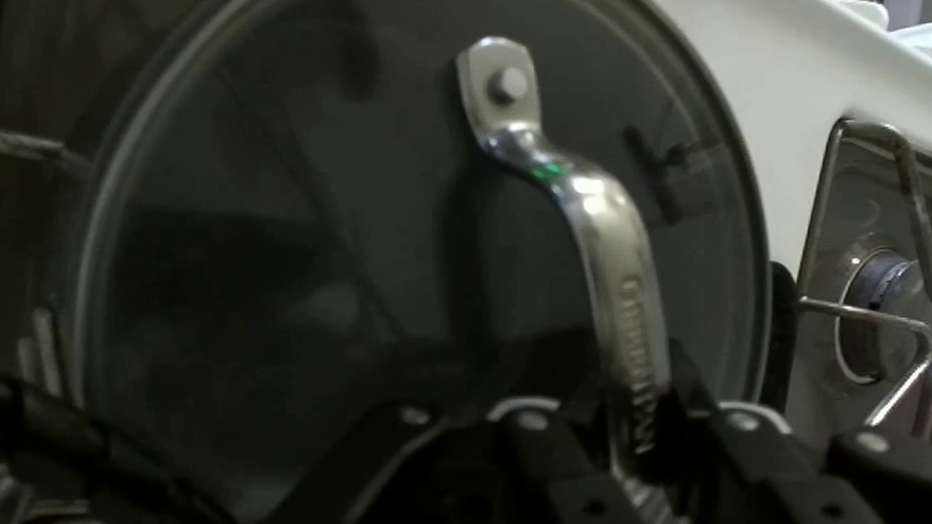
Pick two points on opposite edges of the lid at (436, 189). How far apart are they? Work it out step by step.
Physical span: about 15.6 cm
Edge pixels: (76, 279), (728, 117)
Span in the image = sqrt((728 - 76)^2 + (279 - 117)^2) = 672 px
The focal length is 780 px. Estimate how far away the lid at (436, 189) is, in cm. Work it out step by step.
Depth = focal length * physical span / span in the image = 780 * 15.6 / 672 = 18.1 cm
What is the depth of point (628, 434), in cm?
12.5
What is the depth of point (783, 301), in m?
0.42
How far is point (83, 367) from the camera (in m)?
0.14
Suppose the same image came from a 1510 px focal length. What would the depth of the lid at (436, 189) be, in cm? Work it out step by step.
Depth = focal length * physical span / span in the image = 1510 * 15.6 / 672 = 35.1 cm
